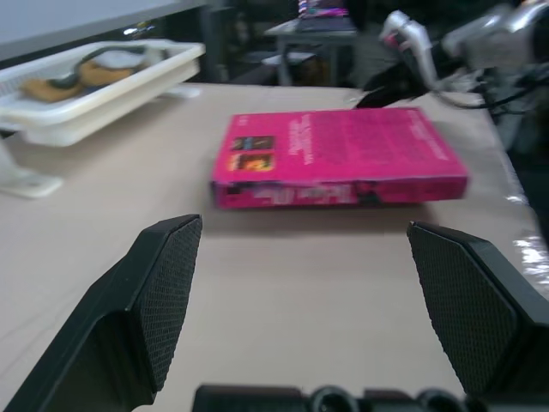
- Estimate the camera's range to the pink book at (x=334, y=154). Measure in mm. Tell me briefly.
- It's 322 millimeters away.
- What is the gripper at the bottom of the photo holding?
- Nothing, its jaws are open and empty
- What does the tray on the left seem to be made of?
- Plastic
- Work out how far point (x=242, y=142) is from the camera's viewpoint. Measure in mm. Tell me briefly.
- 354 millimeters from the camera.
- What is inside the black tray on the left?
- The tray is white, not black
- farther from camera: point (x=157, y=287) or point (x=449, y=120)? Tell me briefly.
- My answer is point (x=449, y=120).
